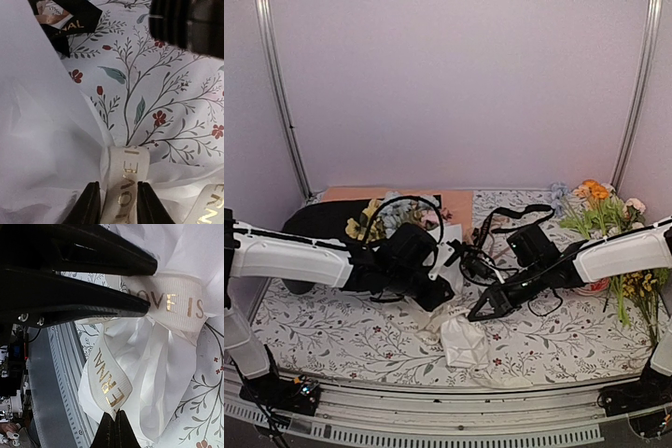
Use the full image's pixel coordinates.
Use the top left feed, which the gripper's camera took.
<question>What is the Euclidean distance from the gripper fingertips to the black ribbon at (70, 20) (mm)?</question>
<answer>181 mm, roughly.</answer>
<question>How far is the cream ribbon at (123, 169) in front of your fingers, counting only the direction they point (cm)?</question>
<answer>1.0 cm more.</answer>
